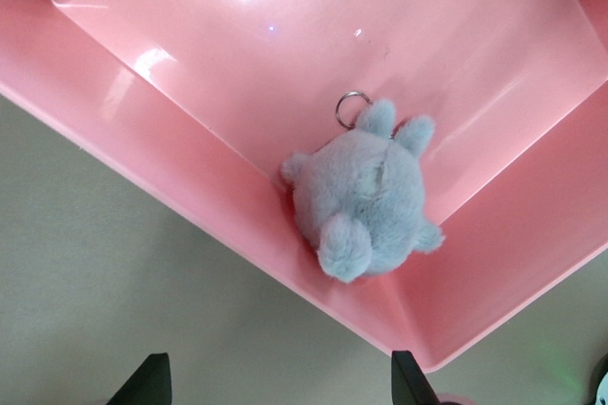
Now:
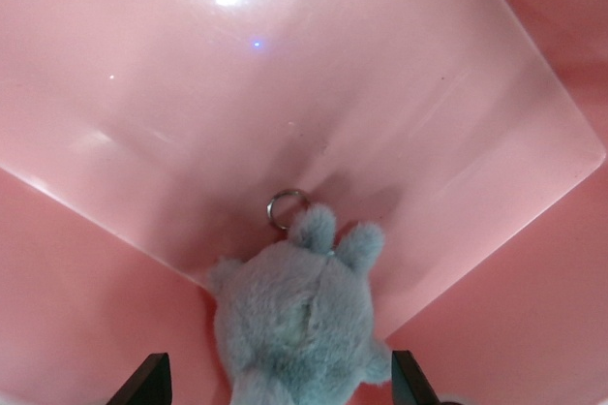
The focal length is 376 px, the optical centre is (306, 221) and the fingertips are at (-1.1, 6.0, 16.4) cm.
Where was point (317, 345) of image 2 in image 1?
[389, 195]
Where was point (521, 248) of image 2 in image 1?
[542, 151]
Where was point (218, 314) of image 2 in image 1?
[298, 188]
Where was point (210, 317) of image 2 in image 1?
[286, 200]
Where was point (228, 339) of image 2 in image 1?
[314, 198]
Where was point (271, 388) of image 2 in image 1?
[355, 223]
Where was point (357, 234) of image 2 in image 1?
[413, 124]
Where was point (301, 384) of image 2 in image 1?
[376, 226]
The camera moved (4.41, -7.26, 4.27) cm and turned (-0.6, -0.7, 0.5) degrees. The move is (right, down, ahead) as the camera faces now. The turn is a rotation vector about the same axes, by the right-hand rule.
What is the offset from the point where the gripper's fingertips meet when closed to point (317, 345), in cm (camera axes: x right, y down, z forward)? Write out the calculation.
Match in image 1: (389, 195)
Lens distortion: small
With the camera's turn undone = (389, 195) rotated by (0.6, 0.7, -0.5) degrees = (394, 190)
Disparity in y = 190 - 345 = -155 px
Pixels from centre = 190 - 221 = -31 px
Depth = (focal length * move down - pixels from centre * move ahead) / disparity = (376 * (-7.26) - (-31) * 4.27) / (-155) = (-2729.76 - (-132.37)) / (-155) = -2597.39 / (-155) = 16.8 cm
Right of the camera = (x - centre x) * depth / focal length = (317 - 306) * 16.8 / 376 = 0.5 cm
Down from the camera = (y - centre y) * depth / focal length = (345 - 221) * 16.8 / 376 = 5.5 cm
From the fingertips = (right, down, depth) - fingertips = (0.5, 5.5, 16.8) - (-1.1, 6.0, 16.4) = (1.6, -0.5, 0.4) cm
Between the fingers? yes
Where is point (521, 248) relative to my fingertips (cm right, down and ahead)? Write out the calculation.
Match in image 1: (542, 151)
Lens distortion: small
With the camera's turn undone = (542, 151) rotated by (0.6, 0.7, -0.5) degrees = (548, 144)
Disparity in y = 144 - 248 = -104 px
Pixels from centre = 144 - 221 = -77 px
Depth = (focal length * move down - pixels from centre * move ahead) / disparity = (376 * (-7.26) - (-77) * 4.27) / (-104) = (-2729.76 - (-328.79)) / (-104) = -2400.97 / (-104) = 23.1 cm
Right of the camera: about 13.4 cm
Down from the camera: about 1.7 cm
From the fingertips = (right, down, depth) - fingertips = (13.4, 1.7, 23.1) - (-1.1, 6.0, 16.4) = (14.5, -4.3, 6.7) cm
Between the fingers? no
